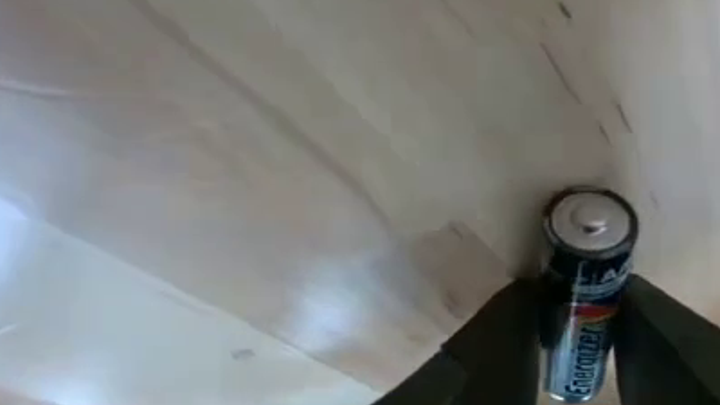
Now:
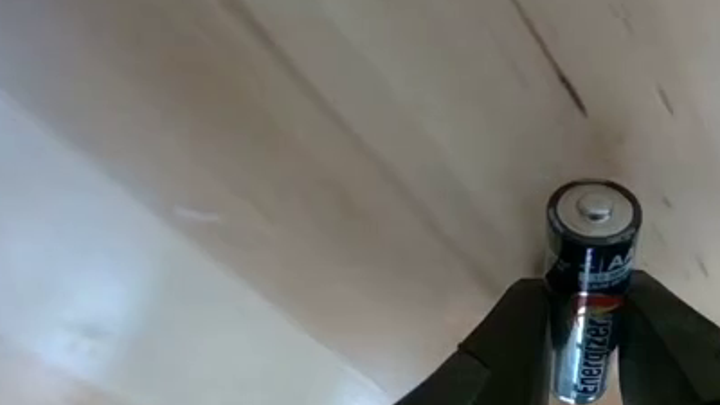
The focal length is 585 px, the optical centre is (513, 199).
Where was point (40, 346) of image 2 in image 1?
out of view
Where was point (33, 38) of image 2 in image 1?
out of view
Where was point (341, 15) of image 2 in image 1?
out of view
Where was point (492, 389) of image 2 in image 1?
on the gripper
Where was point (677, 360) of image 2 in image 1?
on the gripper
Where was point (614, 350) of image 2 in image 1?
on the gripper
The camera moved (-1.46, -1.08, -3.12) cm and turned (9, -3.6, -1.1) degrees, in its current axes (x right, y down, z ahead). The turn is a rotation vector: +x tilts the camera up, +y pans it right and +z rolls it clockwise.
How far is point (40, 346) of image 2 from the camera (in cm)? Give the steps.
Match in image 1: out of view, so can't triangulate
Depth by eye ≈ 10.5 cm
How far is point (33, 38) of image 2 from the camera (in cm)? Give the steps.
Match in image 1: out of view, so can't triangulate
Depth by eye ≈ 7.2 cm
